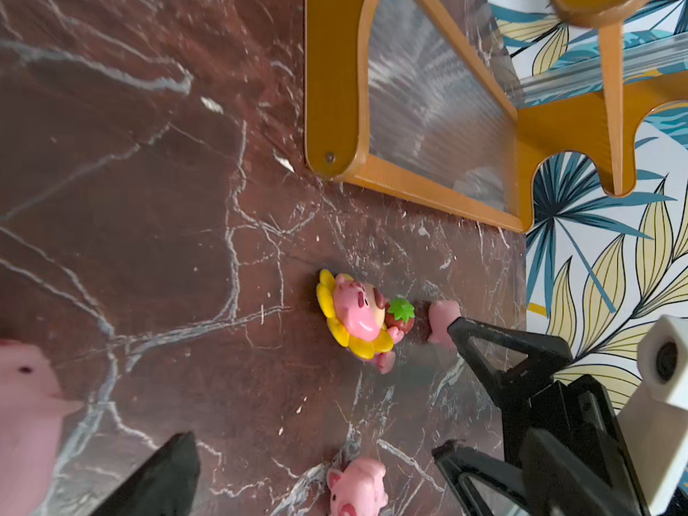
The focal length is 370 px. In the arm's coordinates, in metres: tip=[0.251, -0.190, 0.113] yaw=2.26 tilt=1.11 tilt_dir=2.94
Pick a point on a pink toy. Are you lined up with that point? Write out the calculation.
Pink toy: pixel (357, 493)
Where the gripper would land, going straight down: (150, 391)
Gap right in the image ≈ 0.108 m
Gap up in the image ≈ -0.071 m
Image right, in the arm's axes = (cos(yaw), sin(yaw)) = (cos(2.26), sin(2.26)) = (-0.636, 0.772)
Image up, in the arm's axes = (-sin(yaw), cos(yaw)) = (-0.772, -0.636)
Move = gap right · image right + gap up · image up = 0.108 · (-0.636, 0.772) + (-0.071) · (-0.772, -0.636) = (-0.014, 0.129) m
Goal = tip + move = (0.251, -0.190) + (-0.014, 0.129) = (0.237, -0.061) m
Length of the move = √((-0.014)² + 0.129²) = 0.130 m
Lined up (within 0.02 m)? 0.130 ≥ 0.02, so no
